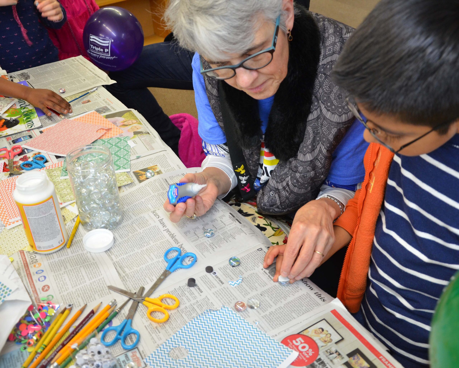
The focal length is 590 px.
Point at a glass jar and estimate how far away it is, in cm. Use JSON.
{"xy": [94, 186], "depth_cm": 113.8}
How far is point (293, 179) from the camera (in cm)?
131.5
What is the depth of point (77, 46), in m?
2.183
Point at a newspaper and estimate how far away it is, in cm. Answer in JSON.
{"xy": [64, 76], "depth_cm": 176.5}
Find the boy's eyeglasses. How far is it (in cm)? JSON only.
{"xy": [376, 130], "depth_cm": 90.5}
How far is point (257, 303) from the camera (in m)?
1.007
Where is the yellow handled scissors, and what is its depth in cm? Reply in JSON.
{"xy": [151, 303], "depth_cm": 100.7}
